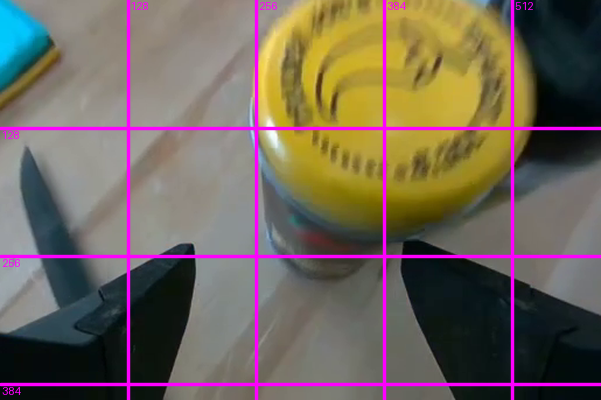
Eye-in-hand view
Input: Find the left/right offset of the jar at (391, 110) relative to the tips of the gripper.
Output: 0.014 m right
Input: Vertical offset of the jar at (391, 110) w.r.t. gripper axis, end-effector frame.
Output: 0.046 m up
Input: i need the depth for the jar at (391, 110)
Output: 0.070 m
